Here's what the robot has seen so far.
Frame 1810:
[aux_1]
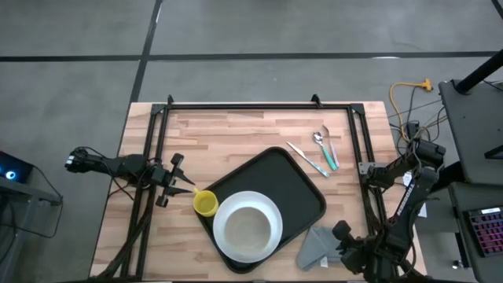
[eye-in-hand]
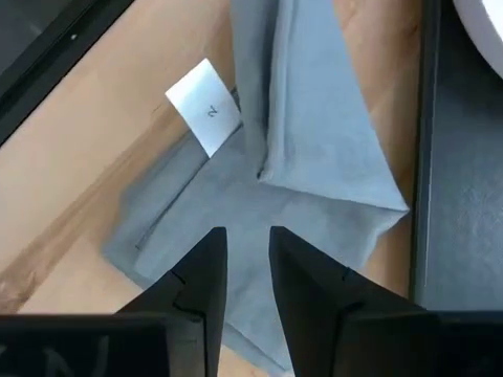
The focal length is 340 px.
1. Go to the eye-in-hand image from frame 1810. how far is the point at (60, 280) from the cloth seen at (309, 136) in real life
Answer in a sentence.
The cloth seen at (309, 136) and the point at (60, 280) are 14.6 cm apart.
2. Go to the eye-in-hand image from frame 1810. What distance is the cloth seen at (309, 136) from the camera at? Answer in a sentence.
The distance from the camera to the cloth seen at (309, 136) is 19.2 cm.
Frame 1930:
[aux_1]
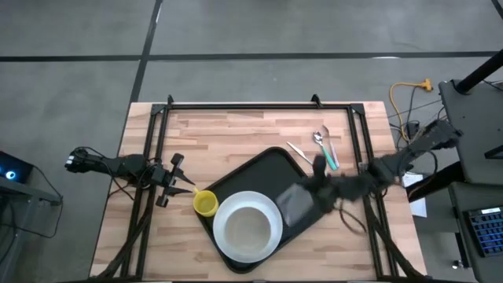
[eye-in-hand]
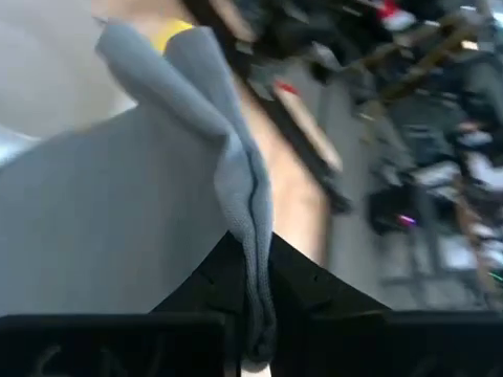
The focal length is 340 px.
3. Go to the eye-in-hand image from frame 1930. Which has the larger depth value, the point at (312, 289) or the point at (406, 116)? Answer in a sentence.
Between the point at (312, 289) and the point at (406, 116), the object deeper in the scene is the point at (406, 116).
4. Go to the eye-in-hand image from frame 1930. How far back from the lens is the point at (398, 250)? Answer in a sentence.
The distance from the camera to the point at (398, 250) is 376.5 cm.
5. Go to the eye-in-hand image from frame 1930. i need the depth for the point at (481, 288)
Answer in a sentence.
From the lens, the point at (481, 288) is about 325.1 cm away.
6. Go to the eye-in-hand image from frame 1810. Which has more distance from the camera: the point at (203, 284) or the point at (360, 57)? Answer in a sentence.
Depth comparison of the point at (360, 57) and the point at (203, 284): the farther is the point at (360, 57).
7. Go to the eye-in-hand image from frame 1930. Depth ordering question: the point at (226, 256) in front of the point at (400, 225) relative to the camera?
yes
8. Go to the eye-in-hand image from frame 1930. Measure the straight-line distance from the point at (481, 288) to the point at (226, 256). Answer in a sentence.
distance from the point at (481, 288) to the point at (226, 256) is roughly 390.5 cm
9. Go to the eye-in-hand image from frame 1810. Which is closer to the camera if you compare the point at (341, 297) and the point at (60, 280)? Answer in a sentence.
Out of the point at (341, 297) and the point at (60, 280), closest to the camera is the point at (341, 297).
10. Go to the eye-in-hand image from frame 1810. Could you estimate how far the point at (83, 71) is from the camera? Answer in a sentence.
The distance from the camera to the point at (83, 71) comes out to 15.5 cm.
